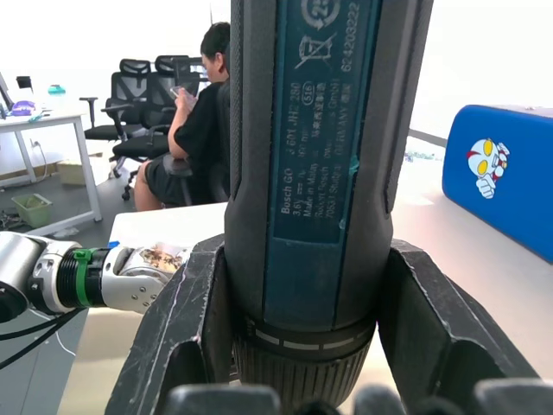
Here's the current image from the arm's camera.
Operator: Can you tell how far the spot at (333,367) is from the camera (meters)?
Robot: approximately 0.076 meters
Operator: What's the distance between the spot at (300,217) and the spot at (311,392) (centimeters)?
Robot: approximately 4.5 centimeters
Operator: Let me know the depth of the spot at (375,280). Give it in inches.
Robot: approximately 2.8 inches
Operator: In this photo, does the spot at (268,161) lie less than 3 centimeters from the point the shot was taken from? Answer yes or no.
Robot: no
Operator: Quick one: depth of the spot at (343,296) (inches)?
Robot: approximately 2.7 inches
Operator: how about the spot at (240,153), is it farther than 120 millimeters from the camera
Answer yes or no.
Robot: no
